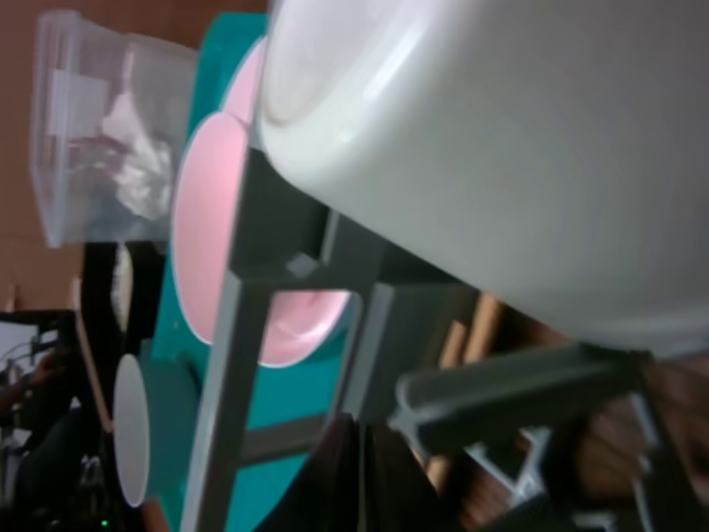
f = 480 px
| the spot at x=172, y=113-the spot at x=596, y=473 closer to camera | the spot at x=596, y=473 |
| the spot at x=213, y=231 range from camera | 29.8 cm |
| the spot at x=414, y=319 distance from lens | 13.7 cm |
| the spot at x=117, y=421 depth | 43.3 cm |
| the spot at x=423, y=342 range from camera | 14.4 cm |
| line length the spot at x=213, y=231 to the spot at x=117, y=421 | 24.7 cm |
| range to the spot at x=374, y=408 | 14.5 cm |
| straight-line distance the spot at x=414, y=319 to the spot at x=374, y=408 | 3.1 cm |
